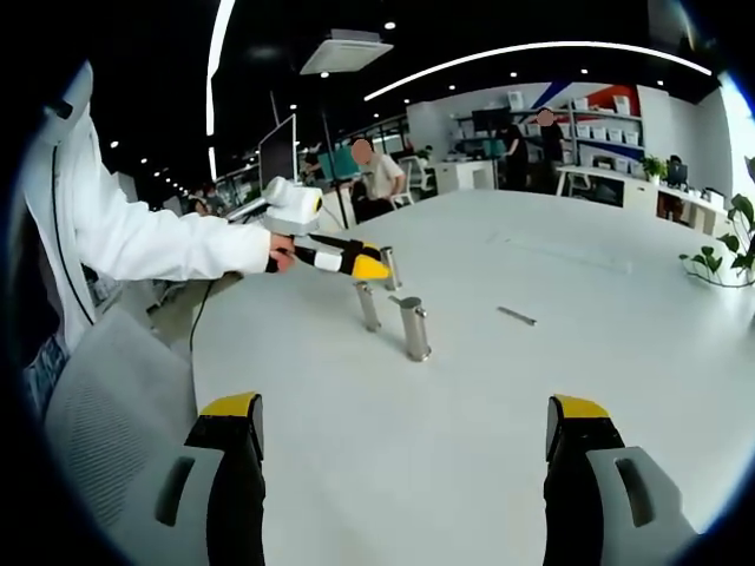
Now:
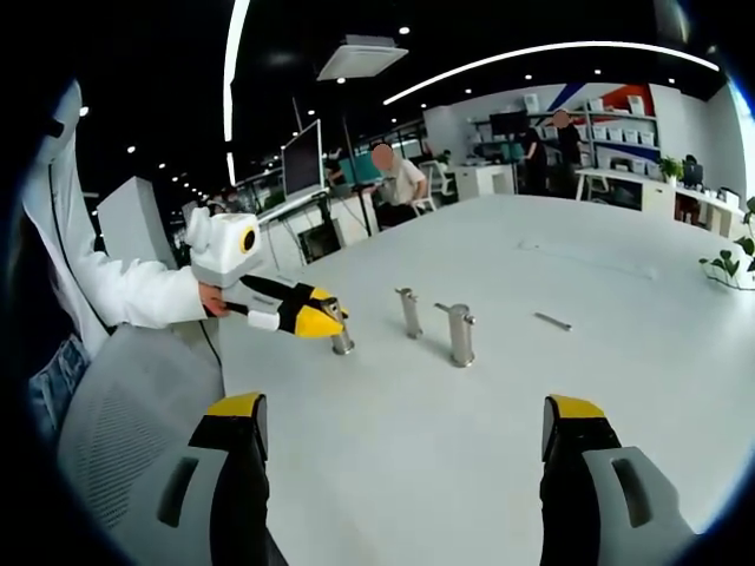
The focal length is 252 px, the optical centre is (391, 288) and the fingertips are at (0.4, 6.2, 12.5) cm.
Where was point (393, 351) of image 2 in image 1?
[353, 345]
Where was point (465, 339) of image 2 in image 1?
[419, 332]
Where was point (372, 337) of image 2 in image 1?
[333, 331]
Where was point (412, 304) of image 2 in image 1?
[368, 297]
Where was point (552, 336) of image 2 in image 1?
[518, 331]
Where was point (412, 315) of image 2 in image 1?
[369, 308]
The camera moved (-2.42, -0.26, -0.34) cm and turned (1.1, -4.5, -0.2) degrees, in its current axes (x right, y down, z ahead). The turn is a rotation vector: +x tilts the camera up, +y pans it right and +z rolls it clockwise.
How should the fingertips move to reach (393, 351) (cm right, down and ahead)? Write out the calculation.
Same point in image 1: (353, 345)
Lens distortion: too large to triangulate
Depth ~ 28.3 cm
Right of the camera ~ 0.2 cm
Down from the camera ~ 7.3 cm
From the fingertips = (right, down, depth) - fingertips = (0.2, 7.3, 28.3) - (0.4, 6.2, 12.5) = (-0.2, 1.1, 15.8) cm
Is that point where the fingertips would close? no
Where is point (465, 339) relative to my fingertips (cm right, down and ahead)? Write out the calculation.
Same point in image 1: (419, 332)
Lens distortion: too large to triangulate
Depth ~ 22.2 cm
Right of the camera ~ 6.8 cm
Down from the camera ~ 4.6 cm
From the fingertips = (right, down, depth) - fingertips = (6.8, 4.6, 22.2) - (0.4, 6.2, 12.5) = (6.4, -1.6, 9.7) cm
Is that point where the fingertips would close? no
